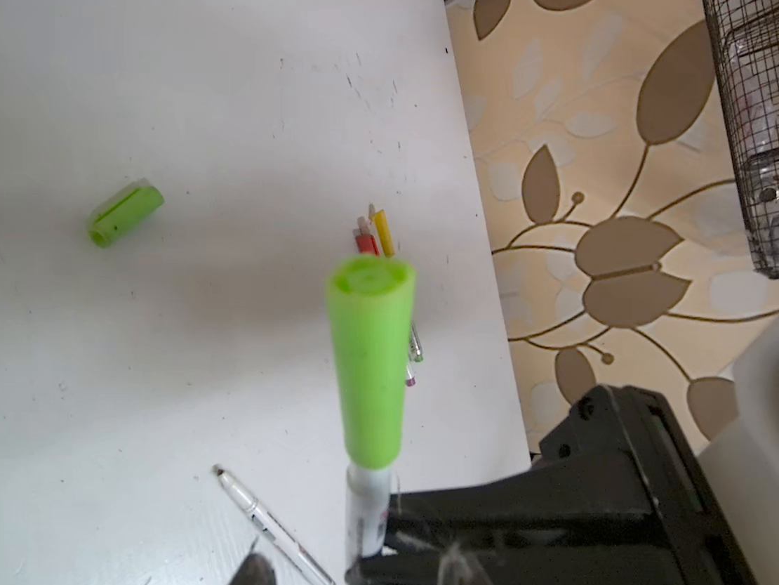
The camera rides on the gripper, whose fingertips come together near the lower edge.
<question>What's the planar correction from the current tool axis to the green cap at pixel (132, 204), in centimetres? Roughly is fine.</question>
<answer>Left: 11 centimetres, then up: 3 centimetres.</answer>
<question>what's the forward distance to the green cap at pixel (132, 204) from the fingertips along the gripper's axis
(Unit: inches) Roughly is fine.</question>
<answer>Around 7 inches.</answer>
